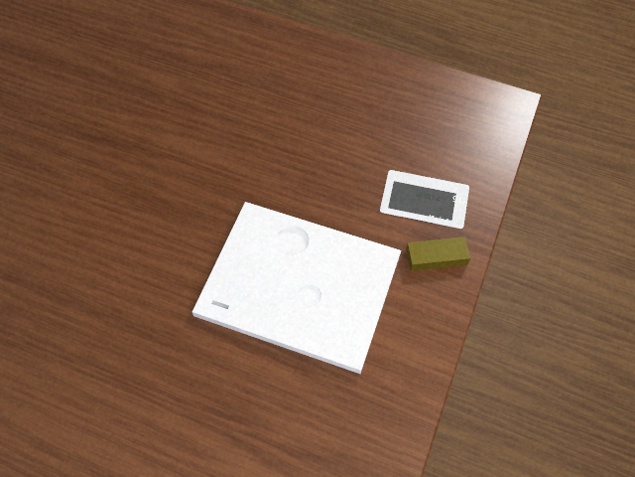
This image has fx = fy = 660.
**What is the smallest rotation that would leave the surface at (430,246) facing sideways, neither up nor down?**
approximately 90°

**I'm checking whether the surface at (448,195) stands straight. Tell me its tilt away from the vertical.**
approximately 90°

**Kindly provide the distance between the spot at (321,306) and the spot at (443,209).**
approximately 16.8 cm

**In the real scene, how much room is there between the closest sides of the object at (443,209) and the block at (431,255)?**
approximately 1.7 cm

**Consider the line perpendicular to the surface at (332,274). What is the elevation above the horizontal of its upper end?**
approximately 90°

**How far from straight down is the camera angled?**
approximately 29°

